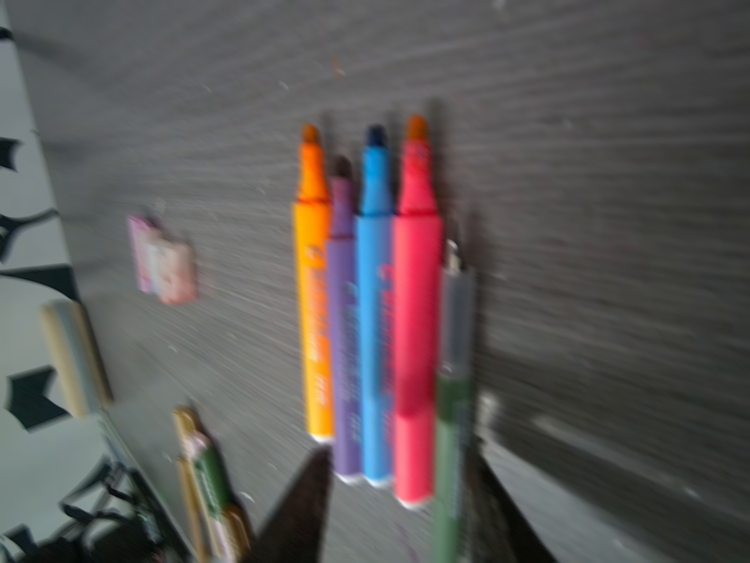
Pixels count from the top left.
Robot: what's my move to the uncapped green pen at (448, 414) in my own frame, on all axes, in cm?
Go 1.7 cm to the right, 0.9 cm up and 0.9 cm forward.
